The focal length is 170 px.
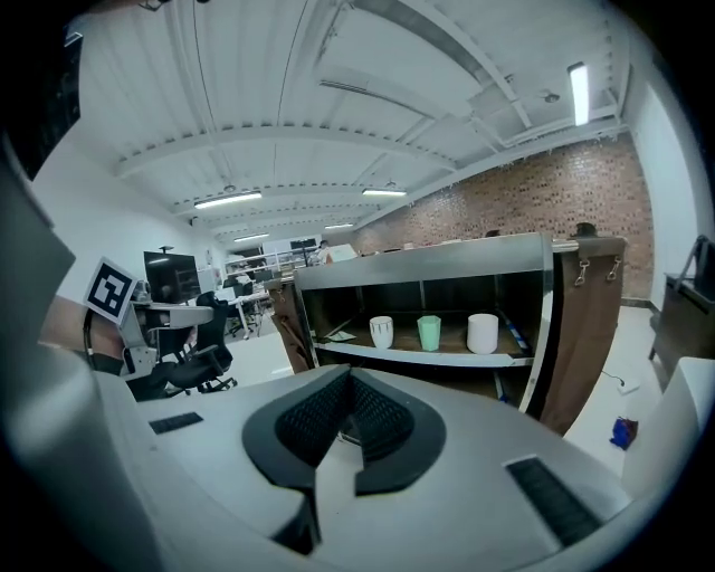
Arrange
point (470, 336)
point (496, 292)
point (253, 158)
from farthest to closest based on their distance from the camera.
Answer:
1. point (253, 158)
2. point (496, 292)
3. point (470, 336)

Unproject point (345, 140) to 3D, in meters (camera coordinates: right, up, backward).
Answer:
(-0.103, 1.979, -1.918)

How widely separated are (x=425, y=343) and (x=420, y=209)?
4.586 m

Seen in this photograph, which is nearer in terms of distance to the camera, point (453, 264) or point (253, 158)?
point (453, 264)

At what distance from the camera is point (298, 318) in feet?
2.209

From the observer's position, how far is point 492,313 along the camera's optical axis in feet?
2.008

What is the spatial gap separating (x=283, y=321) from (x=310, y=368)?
0.836ft

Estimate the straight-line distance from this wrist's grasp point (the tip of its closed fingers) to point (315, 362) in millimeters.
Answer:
637

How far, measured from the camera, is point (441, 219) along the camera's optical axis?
12.226 feet

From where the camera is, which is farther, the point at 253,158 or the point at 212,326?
the point at 253,158

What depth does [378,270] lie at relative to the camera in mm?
439

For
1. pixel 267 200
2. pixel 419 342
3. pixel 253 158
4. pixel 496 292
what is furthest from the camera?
pixel 267 200

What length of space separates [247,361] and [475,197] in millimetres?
5033

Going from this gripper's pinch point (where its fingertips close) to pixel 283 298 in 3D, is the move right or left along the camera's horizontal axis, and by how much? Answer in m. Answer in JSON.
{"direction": "left", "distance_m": 0.300}

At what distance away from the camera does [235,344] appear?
8.440ft

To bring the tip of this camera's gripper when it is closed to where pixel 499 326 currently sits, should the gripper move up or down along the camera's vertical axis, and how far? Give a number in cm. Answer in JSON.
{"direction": "down", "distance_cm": 10.3}

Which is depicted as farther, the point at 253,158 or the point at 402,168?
the point at 402,168

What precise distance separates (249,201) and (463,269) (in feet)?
14.796

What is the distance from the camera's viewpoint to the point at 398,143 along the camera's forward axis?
228.7 centimetres

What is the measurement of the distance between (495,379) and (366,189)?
12.131 ft

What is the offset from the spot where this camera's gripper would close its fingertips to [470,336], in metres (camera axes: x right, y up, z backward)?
(0.337, -0.096, -0.301)

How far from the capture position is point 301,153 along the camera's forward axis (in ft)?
7.299

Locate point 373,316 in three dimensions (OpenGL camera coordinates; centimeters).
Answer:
(10.9, -17.6, -88.6)

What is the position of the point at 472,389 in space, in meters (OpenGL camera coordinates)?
(0.509, -0.454, -0.568)

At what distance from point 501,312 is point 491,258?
0.482 m

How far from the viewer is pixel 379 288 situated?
0.936 metres

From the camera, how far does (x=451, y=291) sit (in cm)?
74.6
